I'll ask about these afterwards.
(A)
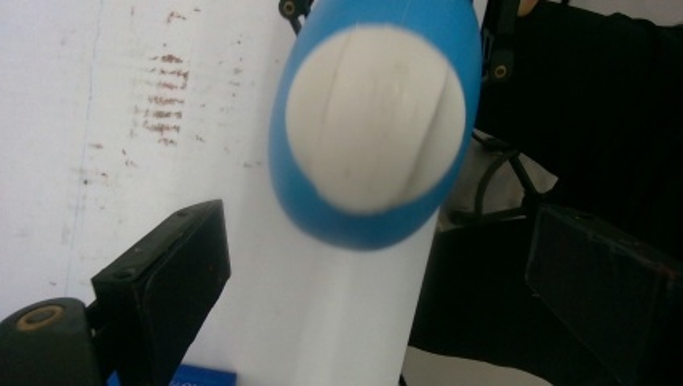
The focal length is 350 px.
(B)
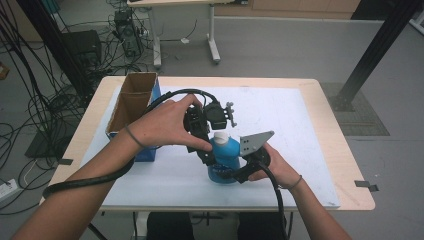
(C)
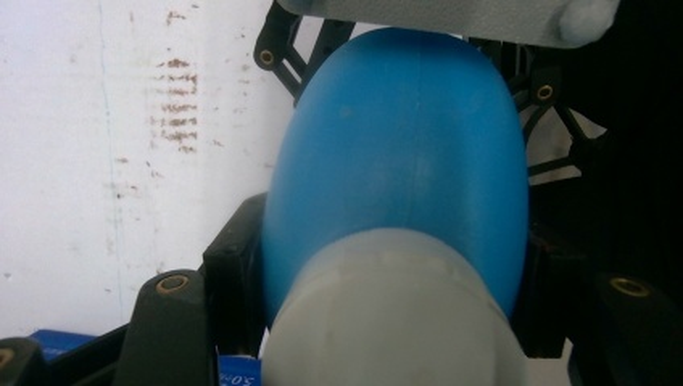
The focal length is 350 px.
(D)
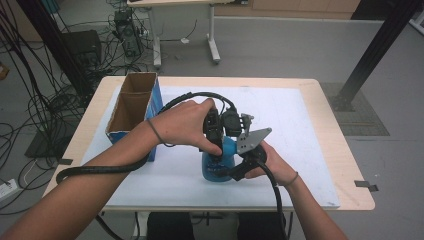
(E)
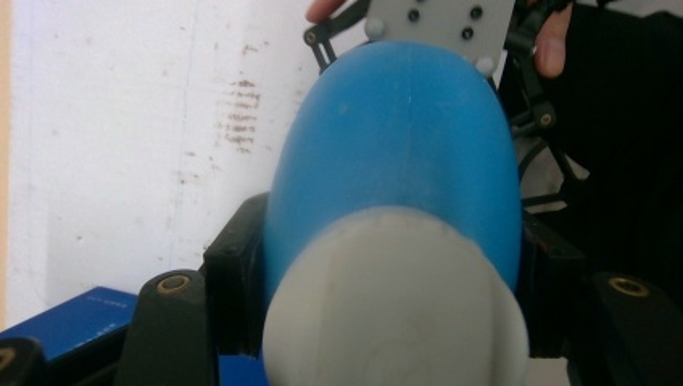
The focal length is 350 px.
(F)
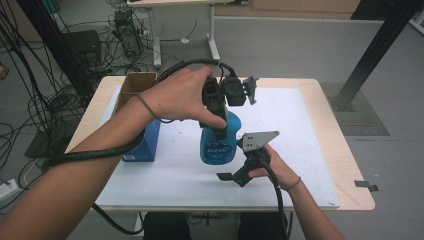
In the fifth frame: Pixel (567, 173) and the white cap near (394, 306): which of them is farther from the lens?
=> pixel (567, 173)
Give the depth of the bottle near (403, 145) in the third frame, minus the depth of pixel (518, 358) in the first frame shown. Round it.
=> -39 cm
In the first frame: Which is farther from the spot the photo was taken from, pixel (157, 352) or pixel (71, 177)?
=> pixel (71, 177)
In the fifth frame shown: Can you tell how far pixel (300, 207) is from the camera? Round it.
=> 7 cm
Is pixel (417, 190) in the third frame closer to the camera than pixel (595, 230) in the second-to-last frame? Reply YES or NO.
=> YES
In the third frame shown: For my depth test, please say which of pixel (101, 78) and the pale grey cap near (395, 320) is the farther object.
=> pixel (101, 78)
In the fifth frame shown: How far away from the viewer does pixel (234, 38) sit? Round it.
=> 37 cm
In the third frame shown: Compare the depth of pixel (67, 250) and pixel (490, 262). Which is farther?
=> pixel (67, 250)
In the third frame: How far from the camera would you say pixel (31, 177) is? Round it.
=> 32 cm
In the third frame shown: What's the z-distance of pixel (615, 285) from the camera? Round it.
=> 7 cm
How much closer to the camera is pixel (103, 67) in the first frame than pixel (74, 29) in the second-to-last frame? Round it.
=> 8 cm
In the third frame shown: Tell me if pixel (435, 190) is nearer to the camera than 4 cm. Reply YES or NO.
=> NO
